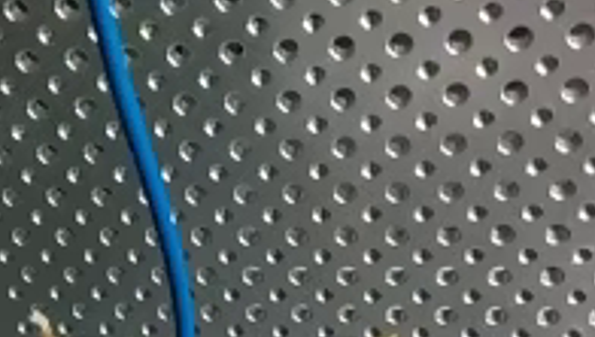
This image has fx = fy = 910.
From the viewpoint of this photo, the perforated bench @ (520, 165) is 14.0 inches away.
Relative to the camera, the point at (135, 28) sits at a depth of 13.4 inches.
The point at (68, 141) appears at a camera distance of 14.3 inches.
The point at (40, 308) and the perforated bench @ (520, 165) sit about 8.5 inches from each other.
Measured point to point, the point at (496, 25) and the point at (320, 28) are 2.4 inches apart.
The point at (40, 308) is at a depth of 16.0 inches.
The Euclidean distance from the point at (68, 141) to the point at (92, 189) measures 0.9 inches.
